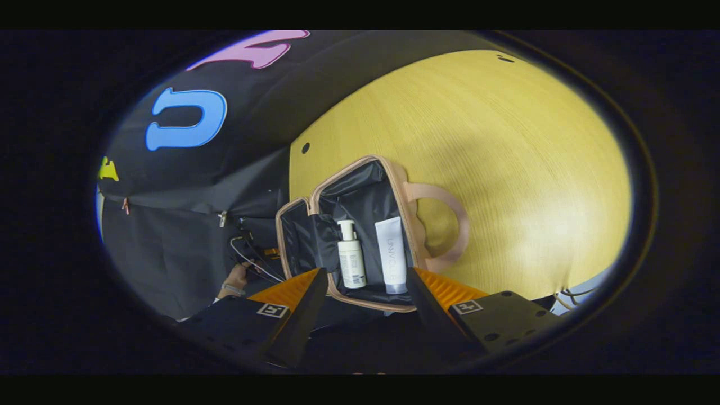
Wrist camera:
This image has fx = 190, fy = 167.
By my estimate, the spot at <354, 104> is 17.8 inches from the camera.
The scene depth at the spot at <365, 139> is 16.0 inches.
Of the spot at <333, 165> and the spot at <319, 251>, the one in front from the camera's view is the spot at <319, 251>.
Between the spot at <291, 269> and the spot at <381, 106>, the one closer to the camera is the spot at <381, 106>.
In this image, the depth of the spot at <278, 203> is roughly 28.0 inches.
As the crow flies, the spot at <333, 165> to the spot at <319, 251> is 10.5 inches.
